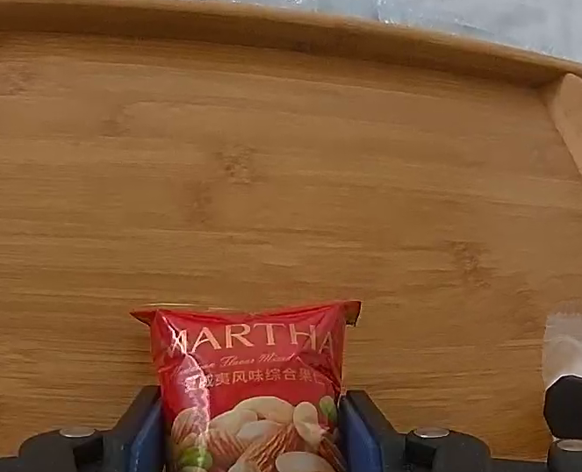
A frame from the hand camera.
Query: quick q: the surface at x=558, y=42 farther from cam than the surface at x=71, y=288? True or false?
Result: True.
Query: Which of the surface at x=198, y=400 and the surface at x=114, y=10 is the camera farther from?
Result: The surface at x=114, y=10.
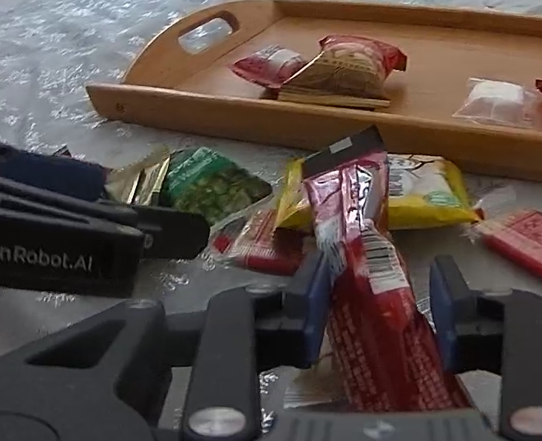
Query: quick q: the surface at x=27, y=196 farther from cam than the surface at x=386, y=355? True or false?
Result: True.
Query: Which of the surface at x=86, y=411 and the surface at x=40, y=263 is the camera farther from?
Result: The surface at x=40, y=263.
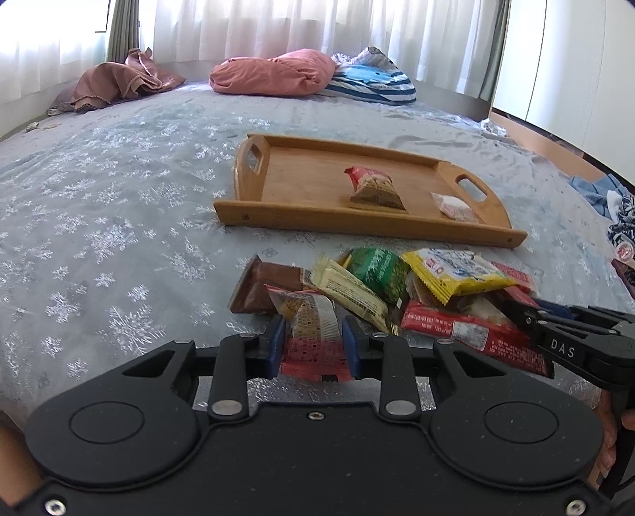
Query: quick q: the surface at x=245, y=286 farther from cam than the surface at x=184, y=151? True or false?
Result: False.
Query: Which of the surface at x=429, y=289 and the surface at x=506, y=146 is the camera farther from?
Result: The surface at x=506, y=146.
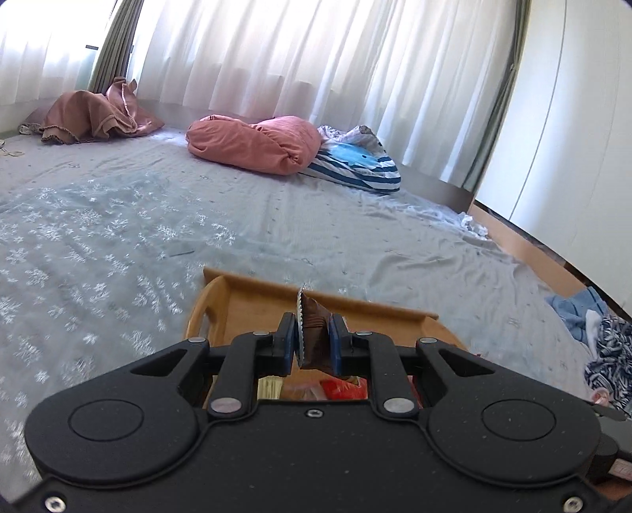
Query: quick q: the surface at x=391, y=164 farther from cam than the surface at x=100, y=332? True or false?
Result: True.
Query: Which of the surface at x=203, y=53 and the surface at x=396, y=322 is the camera farther from?
Result: The surface at x=203, y=53.
